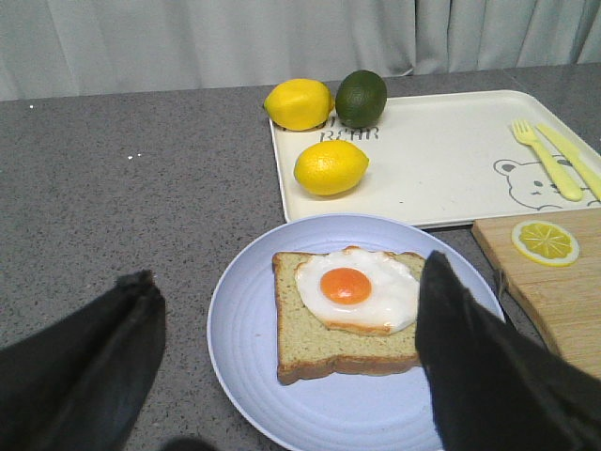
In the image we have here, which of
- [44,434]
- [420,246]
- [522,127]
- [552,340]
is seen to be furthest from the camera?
[522,127]

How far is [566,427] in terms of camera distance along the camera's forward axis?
0.212 ft

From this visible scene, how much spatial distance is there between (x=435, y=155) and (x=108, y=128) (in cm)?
43.6

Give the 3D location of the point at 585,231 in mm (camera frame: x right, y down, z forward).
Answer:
(270, 26, 441)

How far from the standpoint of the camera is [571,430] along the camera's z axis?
64 mm

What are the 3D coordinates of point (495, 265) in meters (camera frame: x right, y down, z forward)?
(0.176, 0.055, 0.419)

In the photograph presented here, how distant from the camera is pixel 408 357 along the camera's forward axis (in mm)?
334

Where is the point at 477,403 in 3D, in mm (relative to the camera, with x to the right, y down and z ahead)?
(32, 36, 85)

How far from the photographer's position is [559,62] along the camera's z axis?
2.606 feet

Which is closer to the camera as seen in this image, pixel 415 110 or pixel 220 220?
pixel 220 220

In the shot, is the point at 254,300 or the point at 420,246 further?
the point at 420,246

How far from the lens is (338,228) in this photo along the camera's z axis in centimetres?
44.2

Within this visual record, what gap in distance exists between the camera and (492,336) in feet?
0.27

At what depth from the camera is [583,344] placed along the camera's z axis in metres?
0.35

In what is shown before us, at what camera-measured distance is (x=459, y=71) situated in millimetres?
769

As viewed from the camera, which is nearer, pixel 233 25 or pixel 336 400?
pixel 336 400

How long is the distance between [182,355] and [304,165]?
0.22 meters

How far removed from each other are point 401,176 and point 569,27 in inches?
18.19

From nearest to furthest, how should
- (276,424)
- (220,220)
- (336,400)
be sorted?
(276,424) → (336,400) → (220,220)

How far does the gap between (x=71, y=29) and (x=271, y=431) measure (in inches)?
23.40

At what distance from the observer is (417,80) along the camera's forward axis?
2.459 feet
